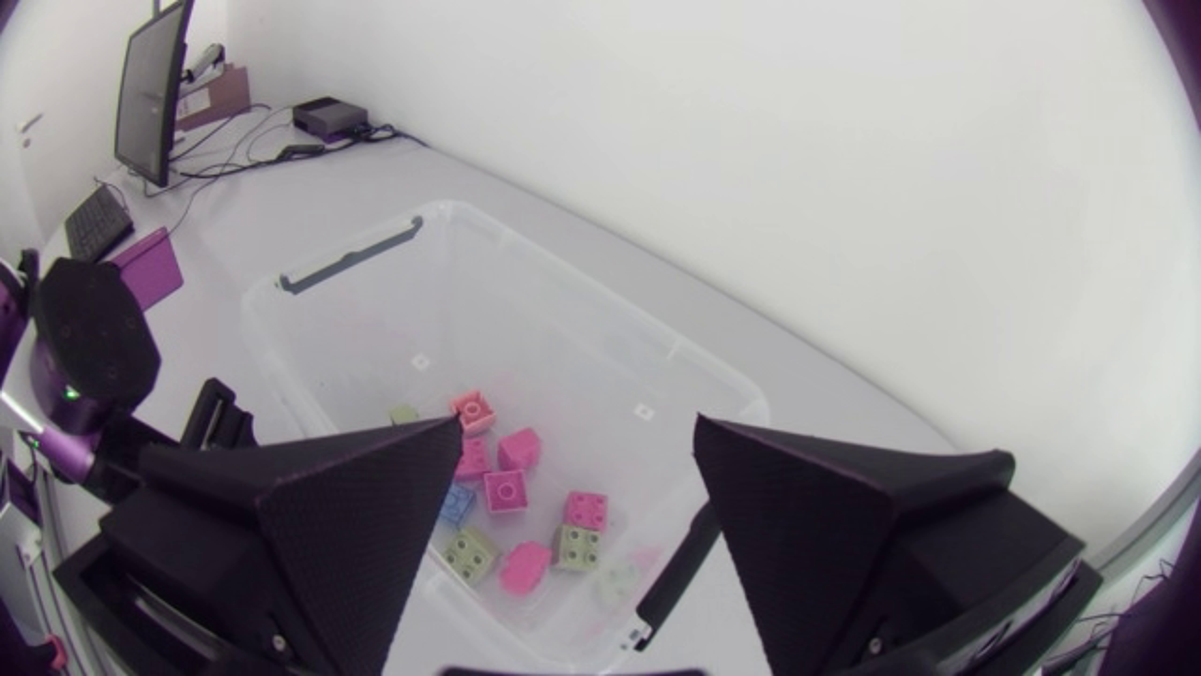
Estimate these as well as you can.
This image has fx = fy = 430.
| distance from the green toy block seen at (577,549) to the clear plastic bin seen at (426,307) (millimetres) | 233 |
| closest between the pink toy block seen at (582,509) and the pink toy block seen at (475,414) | pink toy block seen at (582,509) |
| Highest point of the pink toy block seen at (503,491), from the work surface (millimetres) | 24 |
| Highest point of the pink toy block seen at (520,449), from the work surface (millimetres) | 32 |
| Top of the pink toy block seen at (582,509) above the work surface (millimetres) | 28 |
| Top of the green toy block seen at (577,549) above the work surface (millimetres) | 22 |
